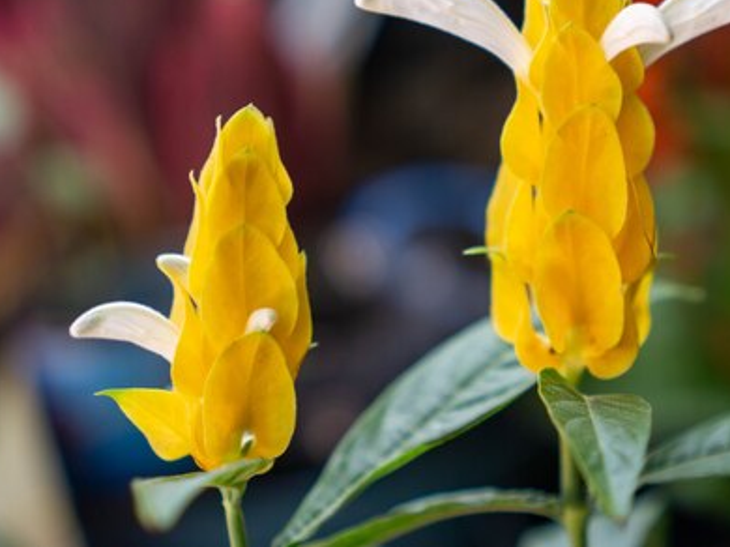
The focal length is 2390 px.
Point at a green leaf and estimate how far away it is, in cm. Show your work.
Position in the image: (601, 437)
Edges: (553, 369), (633, 497)
Apparent size = sqrt((633 - 553)**2 + (497 - 369)**2) = 151 px
Real size ~ 3.0 cm
Distance from the camera = focal length * real size / apparent size = 2390 * 3.0 / 151 = 47.5 cm
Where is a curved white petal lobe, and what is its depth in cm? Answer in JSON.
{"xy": [446, 10], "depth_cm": 48.7}
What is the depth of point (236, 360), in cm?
47.3
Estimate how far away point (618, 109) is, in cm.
48.5
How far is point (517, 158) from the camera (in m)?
0.487
